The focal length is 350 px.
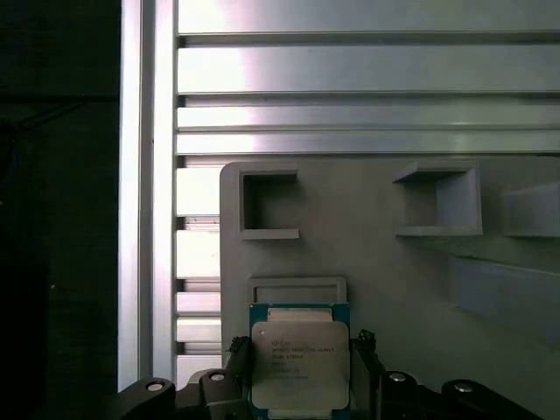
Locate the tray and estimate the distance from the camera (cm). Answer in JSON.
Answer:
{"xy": [376, 254], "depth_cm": 21.4}

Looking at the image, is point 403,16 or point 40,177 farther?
point 40,177

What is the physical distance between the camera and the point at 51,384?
104.8 centimetres

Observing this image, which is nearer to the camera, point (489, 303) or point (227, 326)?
point (489, 303)

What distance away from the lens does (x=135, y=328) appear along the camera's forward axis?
0.722ft

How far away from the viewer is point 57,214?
1.072 meters

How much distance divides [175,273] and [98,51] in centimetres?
114.4

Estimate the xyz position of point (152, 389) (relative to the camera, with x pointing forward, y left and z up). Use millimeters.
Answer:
(105, 39, -53)

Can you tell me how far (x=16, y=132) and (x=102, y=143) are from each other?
0.221m

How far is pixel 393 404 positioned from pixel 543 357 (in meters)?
0.178

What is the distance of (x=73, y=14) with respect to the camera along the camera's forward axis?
109.6 cm

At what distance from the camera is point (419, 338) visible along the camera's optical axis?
0.212 metres

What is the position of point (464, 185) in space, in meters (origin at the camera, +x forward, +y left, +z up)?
(0.182, -0.098, 0.016)

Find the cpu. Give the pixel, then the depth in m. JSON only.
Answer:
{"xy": [300, 366], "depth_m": 0.150}

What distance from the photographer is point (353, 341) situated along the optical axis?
5.86 inches

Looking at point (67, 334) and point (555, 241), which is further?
point (67, 334)

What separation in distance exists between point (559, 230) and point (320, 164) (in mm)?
131

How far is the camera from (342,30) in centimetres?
22.5

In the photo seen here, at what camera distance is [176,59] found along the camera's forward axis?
22.9cm
